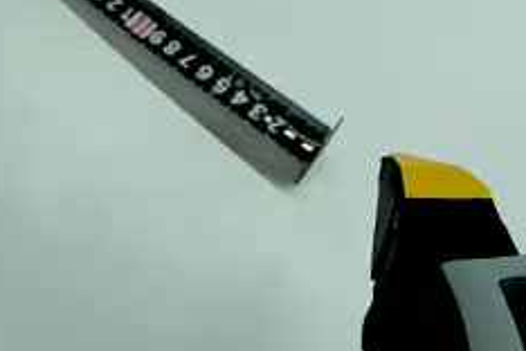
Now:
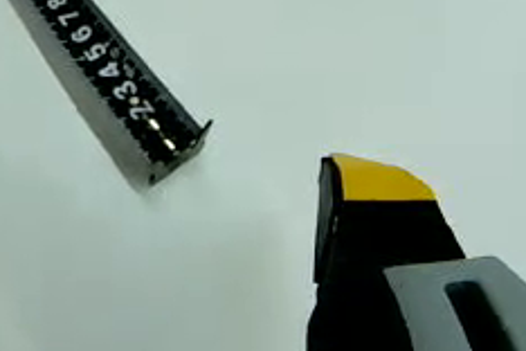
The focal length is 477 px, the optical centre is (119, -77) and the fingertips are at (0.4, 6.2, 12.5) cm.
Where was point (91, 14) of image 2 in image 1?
[208, 54]
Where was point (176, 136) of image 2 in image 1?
[311, 138]
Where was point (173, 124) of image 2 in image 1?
[306, 129]
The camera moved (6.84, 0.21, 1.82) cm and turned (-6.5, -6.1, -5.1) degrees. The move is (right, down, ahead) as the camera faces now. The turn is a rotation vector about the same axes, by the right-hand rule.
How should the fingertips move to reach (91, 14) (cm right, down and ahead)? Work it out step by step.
Same point in image 1: (208, 54)
Lens distortion: small
Without the rotation = (208, 54) rotated by (6.5, 6.1, 5.1) degrees = (249, 9)
Disparity in x = 249 - 91 = 158 px
Pixels from centre = 249 - 119 = 130 px
Depth = (focal length * move right - pixels from centre * move ahead) / disparity = (477 * 6.84 - 130 * 1.82) / 158 = (3262.68 - 236.6) / 158 = 3026.08 / 158 = 19.2 cm
Right of the camera = (x - centre x) * depth / focal length = (91 - 119) * 19.2 / 477 = -1.1 cm
Down from the camera = (y - centre y) * depth / focal length = (14 - (-77)) * 19.2 / 477 = 3.7 cm
Offset = (right, down, depth) - fingertips = (-1.1, 3.7, 19.2) - (0.4, 6.2, 12.5) = (-1.5, -2.5, 6.7) cm
If I closed now, would that point be between the fingertips? no
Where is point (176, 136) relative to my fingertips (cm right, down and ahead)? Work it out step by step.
Same point in image 1: (311, 138)
Lens distortion: too large to triangulate
Depth by eye: about 15.1 cm
Right of the camera: about 2.0 cm
Down from the camera: about 7.3 cm
Offset = (right, down, depth) - fingertips = (2.0, 7.3, 15.1) - (0.4, 6.2, 12.5) = (1.6, 1.1, 2.6) cm
If I closed now, would that point be between the fingertips? no
